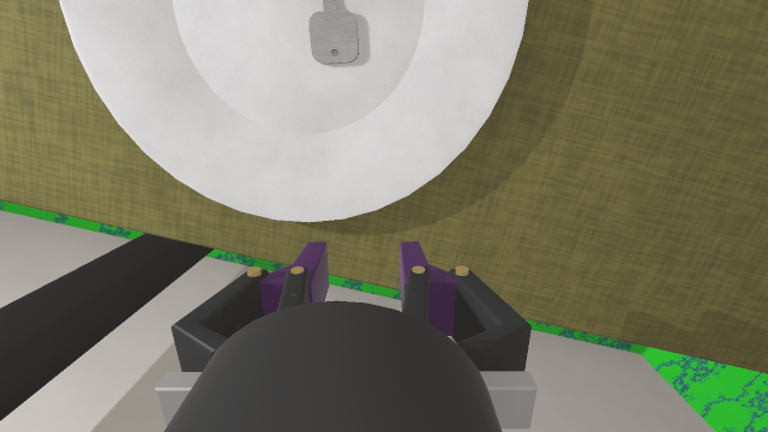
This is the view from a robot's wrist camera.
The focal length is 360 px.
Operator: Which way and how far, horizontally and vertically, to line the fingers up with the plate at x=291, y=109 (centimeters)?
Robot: Left by 4.8 cm, then up by 6.0 cm
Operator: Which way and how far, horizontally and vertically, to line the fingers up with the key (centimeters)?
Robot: Left by 2.0 cm, then up by 10.1 cm
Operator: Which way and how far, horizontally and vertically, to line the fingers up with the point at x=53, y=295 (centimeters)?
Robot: Left by 35.3 cm, then down by 14.2 cm
